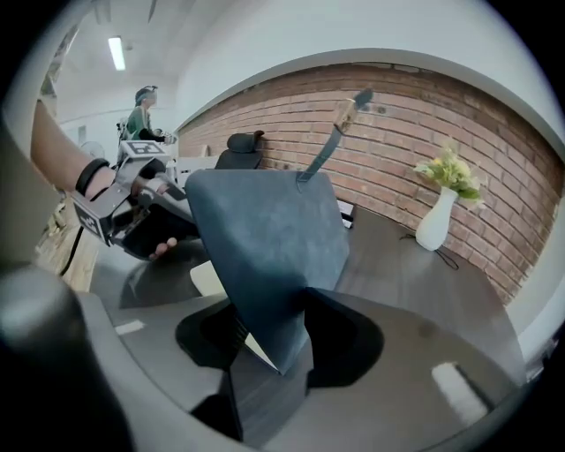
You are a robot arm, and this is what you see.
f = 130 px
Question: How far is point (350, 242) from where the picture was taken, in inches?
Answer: 11.2 inches.

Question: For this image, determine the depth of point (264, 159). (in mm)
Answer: 873 millimeters.

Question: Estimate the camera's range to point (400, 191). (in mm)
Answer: 427 millimeters.

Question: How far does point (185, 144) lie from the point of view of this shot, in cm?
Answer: 221.0 centimeters.

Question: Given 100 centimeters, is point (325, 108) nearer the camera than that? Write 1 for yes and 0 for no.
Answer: 1

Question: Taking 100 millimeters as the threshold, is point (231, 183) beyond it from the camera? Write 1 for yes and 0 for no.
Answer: 0

